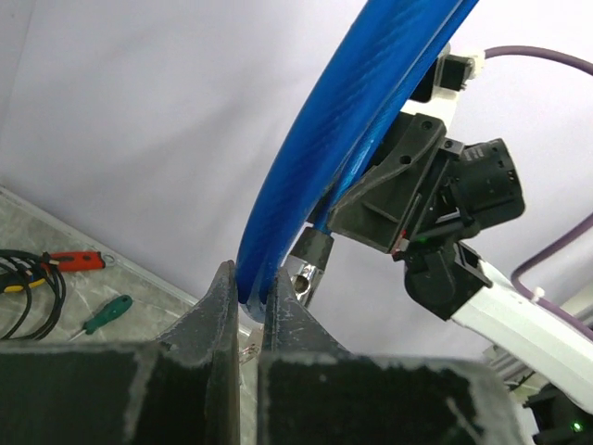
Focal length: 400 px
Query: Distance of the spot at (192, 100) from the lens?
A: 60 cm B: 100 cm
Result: A
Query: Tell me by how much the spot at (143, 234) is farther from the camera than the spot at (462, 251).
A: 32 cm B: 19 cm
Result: A
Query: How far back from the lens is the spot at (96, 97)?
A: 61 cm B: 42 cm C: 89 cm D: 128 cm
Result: A
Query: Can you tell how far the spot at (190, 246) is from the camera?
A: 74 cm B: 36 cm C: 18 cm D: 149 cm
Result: A
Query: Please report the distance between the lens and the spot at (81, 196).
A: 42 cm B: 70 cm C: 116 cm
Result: B
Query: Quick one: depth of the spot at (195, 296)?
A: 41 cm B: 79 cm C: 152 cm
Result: B
